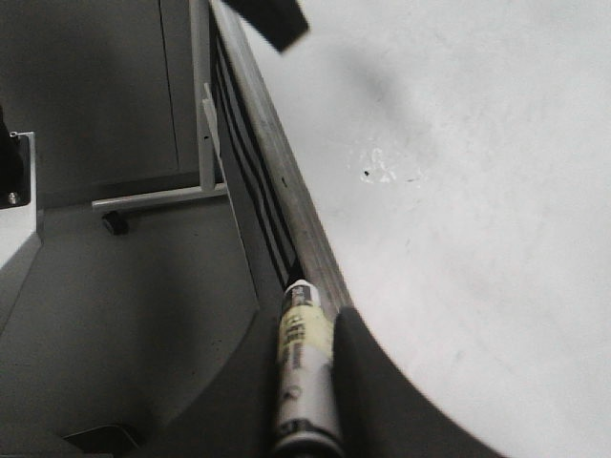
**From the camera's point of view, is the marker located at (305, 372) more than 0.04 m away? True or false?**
True.

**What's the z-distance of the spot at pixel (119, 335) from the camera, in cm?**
It's about 118.8 cm away.

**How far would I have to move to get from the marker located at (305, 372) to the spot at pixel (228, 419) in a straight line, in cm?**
I get 2.6 cm.

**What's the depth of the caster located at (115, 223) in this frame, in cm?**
Around 133.5 cm.

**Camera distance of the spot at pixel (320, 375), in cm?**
Looks like 9.3 cm.

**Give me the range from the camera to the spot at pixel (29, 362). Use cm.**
The spot at pixel (29, 362) sits about 111.7 cm away.

